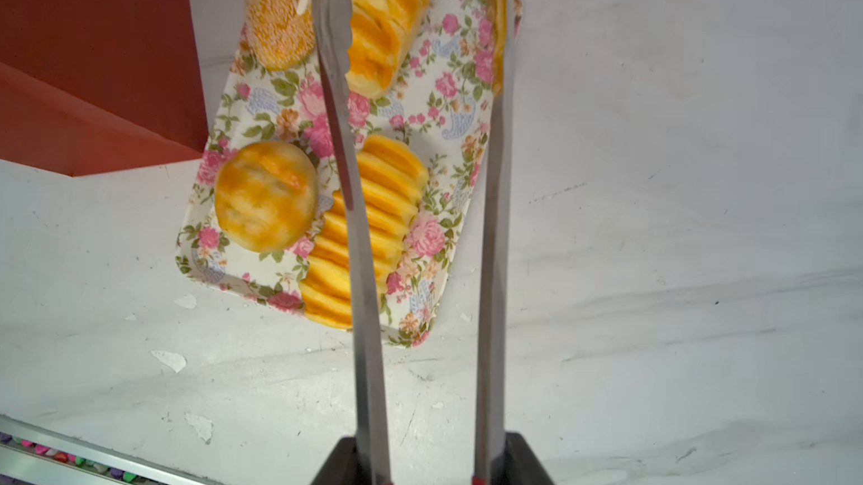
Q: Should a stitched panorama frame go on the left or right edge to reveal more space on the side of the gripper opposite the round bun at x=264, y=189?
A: right
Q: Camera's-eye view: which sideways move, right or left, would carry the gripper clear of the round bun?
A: right
